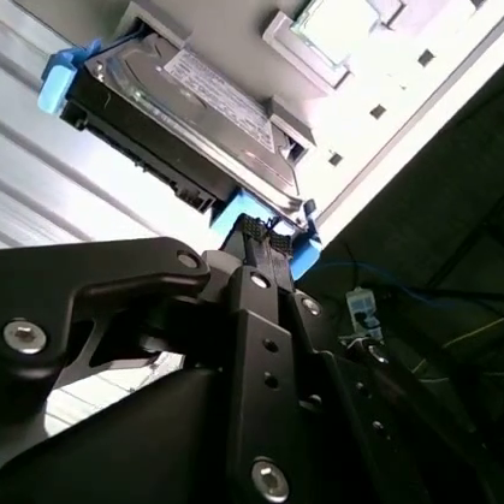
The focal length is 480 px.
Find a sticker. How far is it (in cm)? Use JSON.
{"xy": [187, 69], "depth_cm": 22.7}
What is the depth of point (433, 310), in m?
1.26
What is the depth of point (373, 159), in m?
0.32
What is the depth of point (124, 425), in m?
0.07
